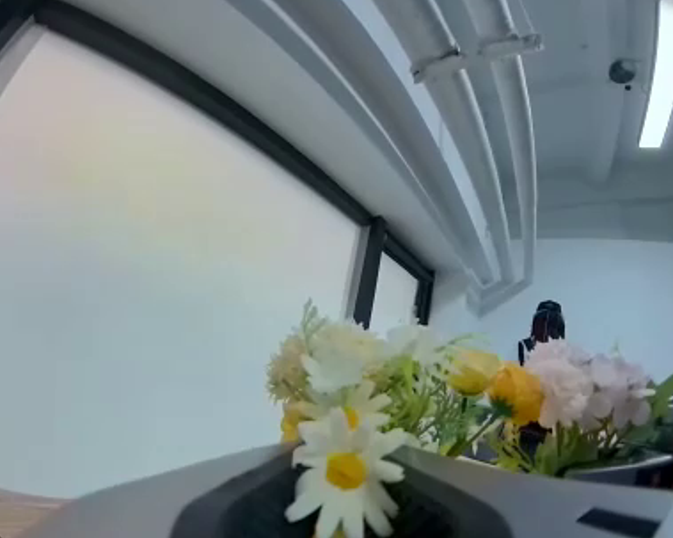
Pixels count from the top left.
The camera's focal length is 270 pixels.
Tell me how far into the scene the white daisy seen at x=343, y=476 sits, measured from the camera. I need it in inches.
2.9in
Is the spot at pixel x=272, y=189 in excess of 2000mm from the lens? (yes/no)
no
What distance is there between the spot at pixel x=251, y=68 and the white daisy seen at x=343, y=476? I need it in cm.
84.9cm
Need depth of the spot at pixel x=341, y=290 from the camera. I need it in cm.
123.1cm
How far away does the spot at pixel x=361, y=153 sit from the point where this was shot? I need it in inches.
35.8in
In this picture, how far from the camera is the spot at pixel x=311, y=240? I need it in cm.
108.1cm
